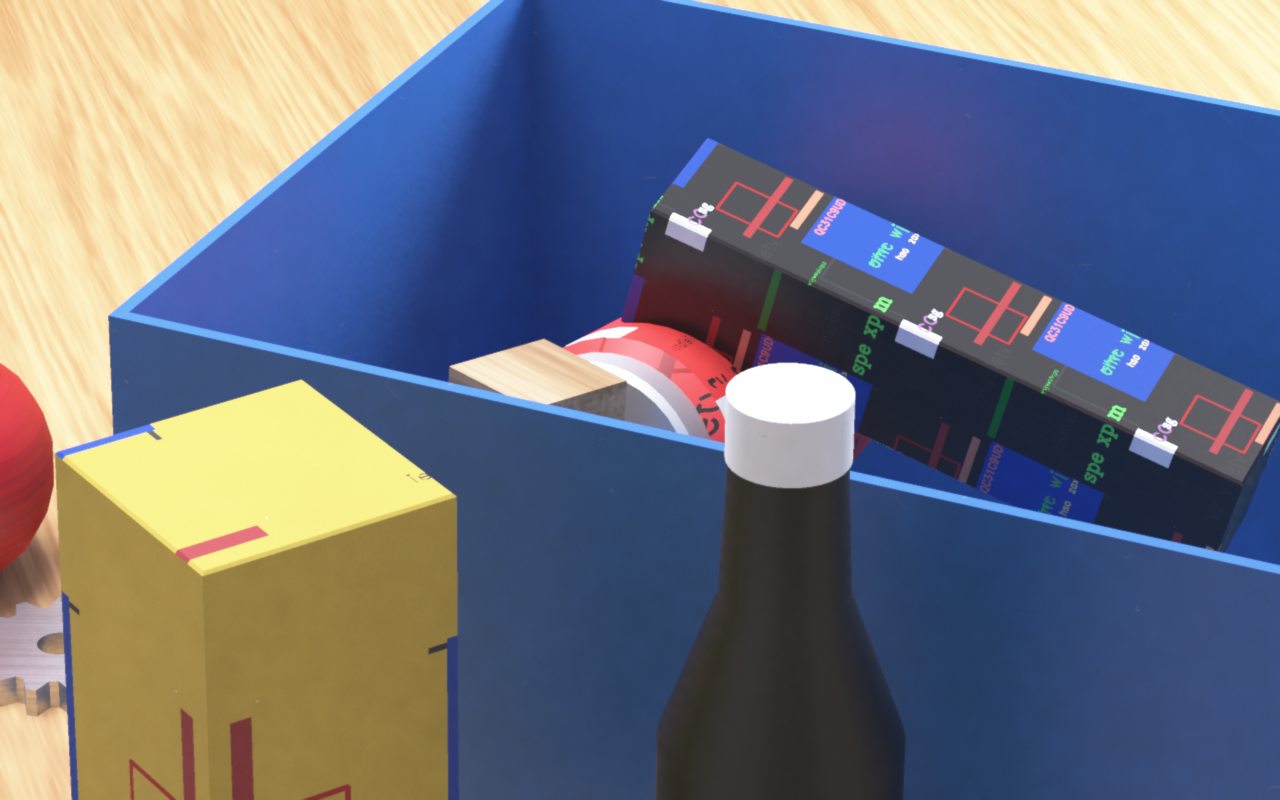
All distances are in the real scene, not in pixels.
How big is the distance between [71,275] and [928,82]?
14.66 inches

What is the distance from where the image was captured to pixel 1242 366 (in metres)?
1.510

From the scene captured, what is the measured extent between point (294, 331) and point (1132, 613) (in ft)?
0.988

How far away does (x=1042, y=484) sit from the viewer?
141.1 centimetres

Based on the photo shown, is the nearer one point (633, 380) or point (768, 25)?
point (633, 380)

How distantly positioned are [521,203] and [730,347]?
0.556ft

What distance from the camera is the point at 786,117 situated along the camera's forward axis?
153.9 centimetres

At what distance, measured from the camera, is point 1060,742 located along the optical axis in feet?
4.201

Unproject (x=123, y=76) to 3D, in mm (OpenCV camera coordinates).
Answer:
(-193, -121, 1899)

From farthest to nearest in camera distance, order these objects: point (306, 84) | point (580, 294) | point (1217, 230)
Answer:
point (306, 84), point (580, 294), point (1217, 230)

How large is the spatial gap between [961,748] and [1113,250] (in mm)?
261

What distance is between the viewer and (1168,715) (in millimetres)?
1264

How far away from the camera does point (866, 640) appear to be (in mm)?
1210

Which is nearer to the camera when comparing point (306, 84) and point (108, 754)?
point (108, 754)

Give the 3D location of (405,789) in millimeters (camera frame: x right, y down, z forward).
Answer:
(-56, 93, 1222)

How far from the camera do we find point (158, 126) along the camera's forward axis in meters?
1.860

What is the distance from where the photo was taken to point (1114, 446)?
1393mm
